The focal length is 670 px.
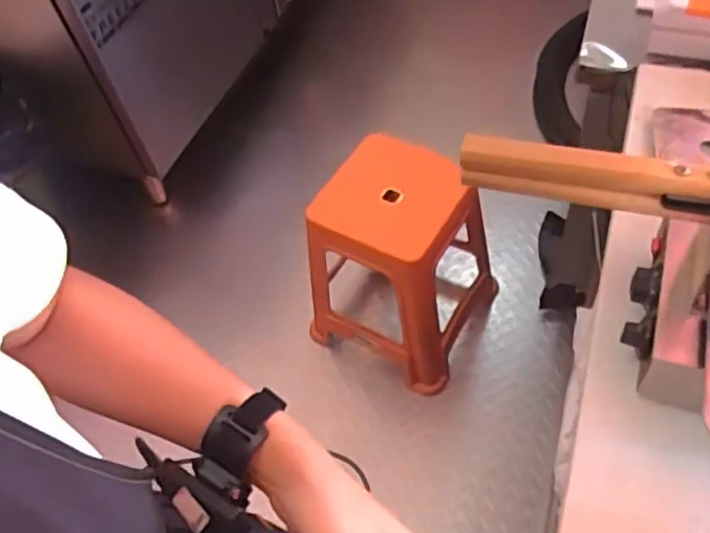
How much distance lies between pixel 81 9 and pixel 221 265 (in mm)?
858

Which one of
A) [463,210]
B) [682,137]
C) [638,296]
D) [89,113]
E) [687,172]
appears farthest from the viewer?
[89,113]

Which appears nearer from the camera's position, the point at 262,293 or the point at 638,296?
the point at 638,296

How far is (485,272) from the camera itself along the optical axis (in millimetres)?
1605

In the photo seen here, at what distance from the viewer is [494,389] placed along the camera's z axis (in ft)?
5.17

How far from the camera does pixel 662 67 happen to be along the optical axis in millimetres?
999

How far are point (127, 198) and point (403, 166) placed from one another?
3.275ft

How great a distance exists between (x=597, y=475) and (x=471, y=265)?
109.6 cm

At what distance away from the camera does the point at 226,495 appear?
17.37 inches

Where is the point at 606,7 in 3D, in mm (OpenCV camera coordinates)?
(461, -473, 1203)

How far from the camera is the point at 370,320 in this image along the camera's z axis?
69.63 inches

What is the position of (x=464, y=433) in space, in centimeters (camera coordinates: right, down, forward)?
(25.2, 38.6, 153.9)

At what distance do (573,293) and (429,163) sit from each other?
1.531 feet

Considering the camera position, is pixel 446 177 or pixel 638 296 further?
pixel 446 177

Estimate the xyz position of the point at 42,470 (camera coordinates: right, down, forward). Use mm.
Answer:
(-122, 80, 272)

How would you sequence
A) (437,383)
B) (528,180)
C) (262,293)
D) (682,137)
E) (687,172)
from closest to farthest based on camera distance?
(687,172) → (528,180) → (682,137) → (437,383) → (262,293)

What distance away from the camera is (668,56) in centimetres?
100.2

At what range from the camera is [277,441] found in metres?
0.43

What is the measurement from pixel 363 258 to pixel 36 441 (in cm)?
107.4

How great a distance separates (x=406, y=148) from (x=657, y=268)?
30.66 inches

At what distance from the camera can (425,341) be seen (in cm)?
146.2

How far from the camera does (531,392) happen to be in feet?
5.09

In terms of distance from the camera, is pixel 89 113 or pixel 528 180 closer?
pixel 528 180
